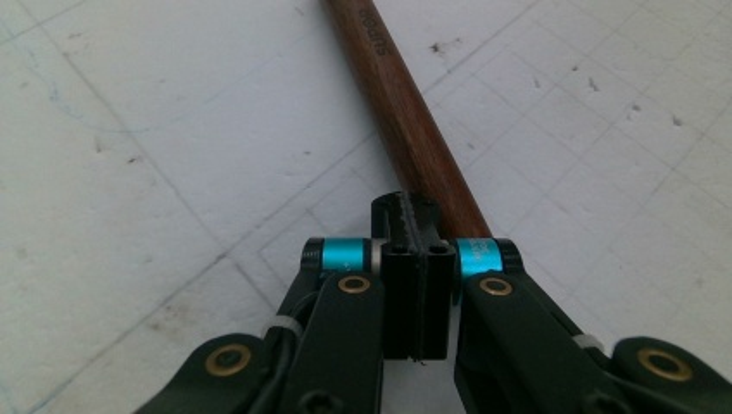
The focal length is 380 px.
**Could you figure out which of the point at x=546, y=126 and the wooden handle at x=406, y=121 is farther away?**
point at x=546, y=126

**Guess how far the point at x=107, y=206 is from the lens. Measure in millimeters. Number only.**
118

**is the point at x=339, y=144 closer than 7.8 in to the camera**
yes

